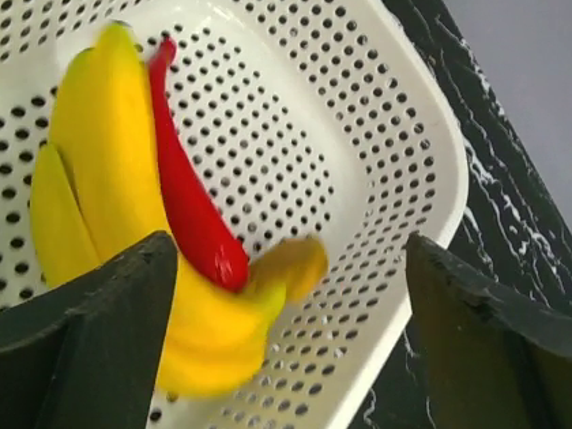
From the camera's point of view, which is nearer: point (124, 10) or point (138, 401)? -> Point (138, 401)
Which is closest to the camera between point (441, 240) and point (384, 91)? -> Point (441, 240)
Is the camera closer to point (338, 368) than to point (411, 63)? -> Yes
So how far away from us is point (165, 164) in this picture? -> 26.3 centimeters
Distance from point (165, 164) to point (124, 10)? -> 10.8 centimeters
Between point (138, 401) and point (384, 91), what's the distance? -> 28.2 centimeters
